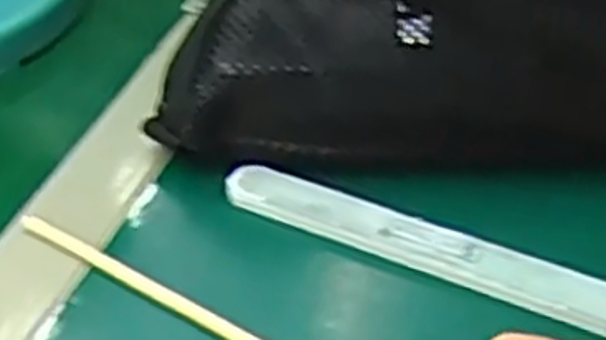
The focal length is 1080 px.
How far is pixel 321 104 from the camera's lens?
16.78 inches

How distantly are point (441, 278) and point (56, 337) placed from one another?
5.51 inches

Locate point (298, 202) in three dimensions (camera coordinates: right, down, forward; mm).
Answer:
(-2, 13, 422)

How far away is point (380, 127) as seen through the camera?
0.431 m

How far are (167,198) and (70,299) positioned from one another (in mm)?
76

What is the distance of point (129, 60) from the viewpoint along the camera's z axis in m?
0.717

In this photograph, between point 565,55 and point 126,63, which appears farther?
point 126,63

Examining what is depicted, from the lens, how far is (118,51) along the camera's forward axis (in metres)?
0.714

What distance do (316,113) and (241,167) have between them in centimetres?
3.8

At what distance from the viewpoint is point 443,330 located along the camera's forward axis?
39.9 centimetres

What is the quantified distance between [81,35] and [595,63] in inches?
14.98

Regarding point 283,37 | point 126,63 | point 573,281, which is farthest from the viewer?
point 126,63

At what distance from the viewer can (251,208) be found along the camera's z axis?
0.428 meters

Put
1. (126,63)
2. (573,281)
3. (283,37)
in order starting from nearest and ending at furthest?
(573,281) < (283,37) < (126,63)

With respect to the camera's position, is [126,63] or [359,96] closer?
[359,96]

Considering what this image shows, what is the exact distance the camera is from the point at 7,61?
52.2 cm

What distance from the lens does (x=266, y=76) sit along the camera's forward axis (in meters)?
0.421

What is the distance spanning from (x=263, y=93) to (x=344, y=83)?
3.2cm

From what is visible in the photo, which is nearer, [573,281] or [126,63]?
[573,281]

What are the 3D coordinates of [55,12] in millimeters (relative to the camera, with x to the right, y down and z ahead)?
(-119, -75, 529)

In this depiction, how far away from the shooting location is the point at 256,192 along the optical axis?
16.76 inches

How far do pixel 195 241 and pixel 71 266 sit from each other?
0.197 ft

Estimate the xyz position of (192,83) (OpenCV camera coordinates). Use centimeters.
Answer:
(-4.3, -3.4, 42.9)
